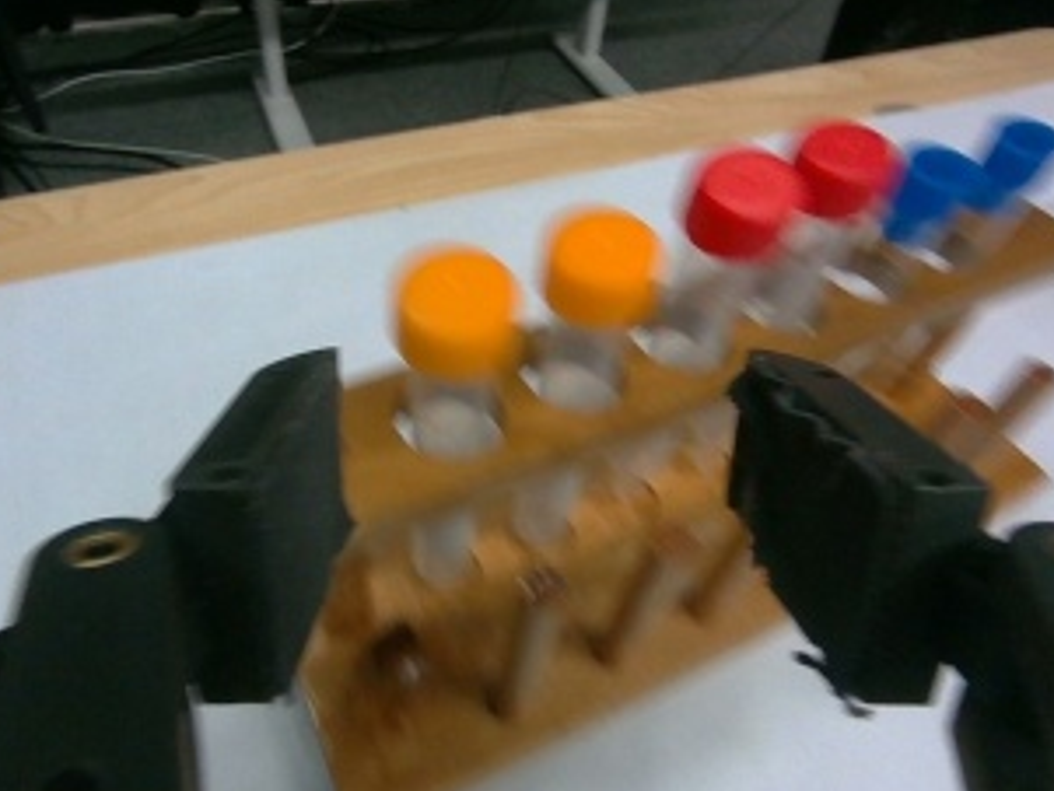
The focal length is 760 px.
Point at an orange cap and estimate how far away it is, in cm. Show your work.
Location: (600, 288)
Endpoints: (597, 323), (607, 208)
Size in the image = √((607 − 597)² + (323 − 208)²) = 115 px
Real size ≈ 2.2 cm
Depth = focal length × real size ÷ size in the image = 760 × 2.2 ÷ 115 = 14.5 cm
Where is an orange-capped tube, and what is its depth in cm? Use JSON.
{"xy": [467, 337], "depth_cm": 13.3}
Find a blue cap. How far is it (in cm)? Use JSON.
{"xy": [947, 176], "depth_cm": 16.5}
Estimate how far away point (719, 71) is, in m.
1.855
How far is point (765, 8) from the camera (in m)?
2.156
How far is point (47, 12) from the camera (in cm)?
177.8
